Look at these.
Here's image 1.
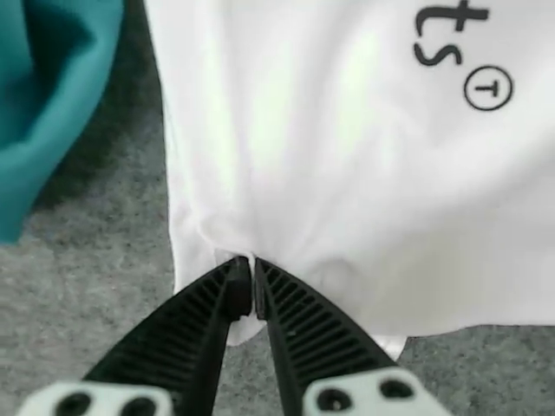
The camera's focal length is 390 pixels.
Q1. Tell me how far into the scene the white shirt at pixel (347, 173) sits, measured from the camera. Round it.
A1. 4 in

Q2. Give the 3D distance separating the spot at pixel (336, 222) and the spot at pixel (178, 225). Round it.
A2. 2 in

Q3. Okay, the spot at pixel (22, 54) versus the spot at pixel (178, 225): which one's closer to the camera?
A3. The spot at pixel (22, 54)

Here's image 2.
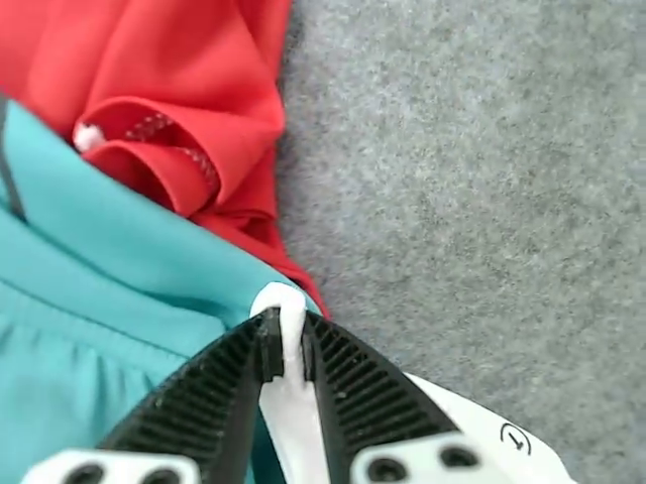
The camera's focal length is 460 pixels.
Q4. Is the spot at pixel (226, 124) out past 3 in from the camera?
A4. Yes

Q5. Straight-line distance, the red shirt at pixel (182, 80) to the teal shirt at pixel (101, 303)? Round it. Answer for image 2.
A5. 2 in

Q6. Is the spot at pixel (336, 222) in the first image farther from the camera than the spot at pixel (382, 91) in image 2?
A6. No

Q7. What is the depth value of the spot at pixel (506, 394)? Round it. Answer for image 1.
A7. 6 in

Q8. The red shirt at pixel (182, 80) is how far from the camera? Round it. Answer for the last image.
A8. 4 in

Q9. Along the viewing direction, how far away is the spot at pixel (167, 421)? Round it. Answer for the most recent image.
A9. 3 in

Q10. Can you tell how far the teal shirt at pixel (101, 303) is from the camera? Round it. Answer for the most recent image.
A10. 5 in

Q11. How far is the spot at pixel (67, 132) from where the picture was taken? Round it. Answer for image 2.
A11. 4 in

